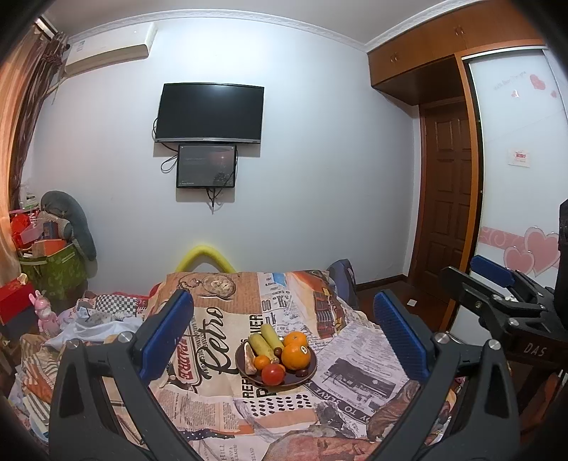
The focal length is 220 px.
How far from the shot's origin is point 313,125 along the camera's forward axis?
1.589m

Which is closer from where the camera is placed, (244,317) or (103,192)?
(244,317)

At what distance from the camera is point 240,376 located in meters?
0.400

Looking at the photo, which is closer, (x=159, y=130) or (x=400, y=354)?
(x=400, y=354)

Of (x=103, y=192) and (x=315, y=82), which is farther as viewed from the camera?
(x=315, y=82)

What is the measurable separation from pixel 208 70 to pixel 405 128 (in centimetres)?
199.2

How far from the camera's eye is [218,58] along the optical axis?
123.2 cm

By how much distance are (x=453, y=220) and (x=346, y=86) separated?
1605 mm

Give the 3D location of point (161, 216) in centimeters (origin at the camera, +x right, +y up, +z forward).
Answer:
(-85.7, 8.6, 134.3)

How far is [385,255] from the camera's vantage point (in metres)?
2.114

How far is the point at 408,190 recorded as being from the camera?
2.066 m

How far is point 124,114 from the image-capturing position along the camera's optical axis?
109.2 centimetres

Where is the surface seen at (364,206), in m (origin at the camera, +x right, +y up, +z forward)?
(0.720, 0.202, 1.886)

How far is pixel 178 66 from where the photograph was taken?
1149 mm

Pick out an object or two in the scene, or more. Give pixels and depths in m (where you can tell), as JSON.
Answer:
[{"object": "green bag", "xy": [53, 266]}, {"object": "newspaper-print cloth", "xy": [212, 340], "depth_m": 0.504}, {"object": "red tomato", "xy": [272, 373], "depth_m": 0.362}, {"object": "wooden door", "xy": [451, 198], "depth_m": 1.638}, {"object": "yellow foam tube", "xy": [207, 252], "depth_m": 1.461}, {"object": "TV", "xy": [209, 113], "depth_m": 1.259}]

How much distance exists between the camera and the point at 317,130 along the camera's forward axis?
1607mm

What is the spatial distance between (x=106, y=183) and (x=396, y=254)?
2.766 m

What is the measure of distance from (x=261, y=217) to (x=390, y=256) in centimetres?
147.1
